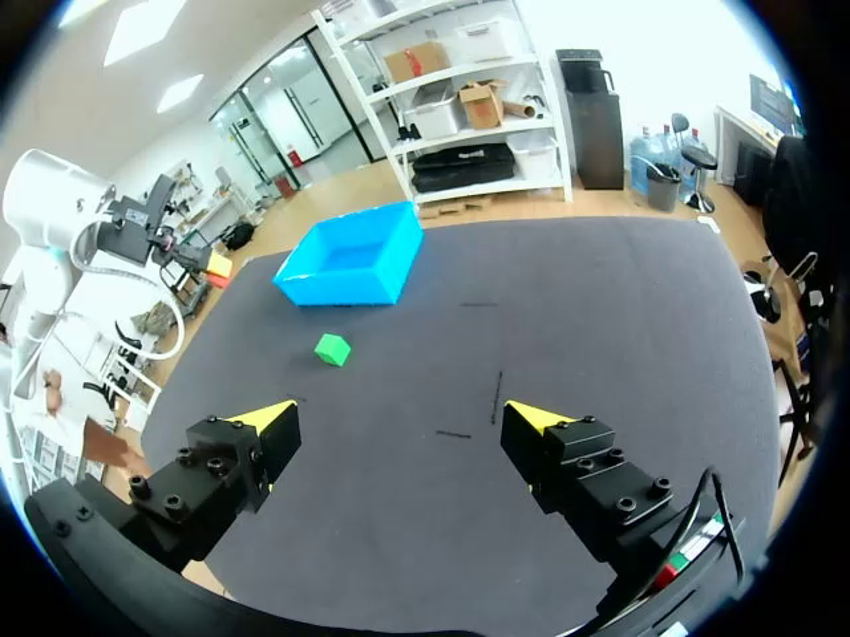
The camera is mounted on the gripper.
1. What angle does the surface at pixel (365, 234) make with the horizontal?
Around 86 deg
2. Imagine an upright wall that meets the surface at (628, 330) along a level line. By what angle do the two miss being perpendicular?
Around 0 deg
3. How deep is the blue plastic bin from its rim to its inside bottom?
Around 0.071 m
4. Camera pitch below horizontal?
Around 47 deg
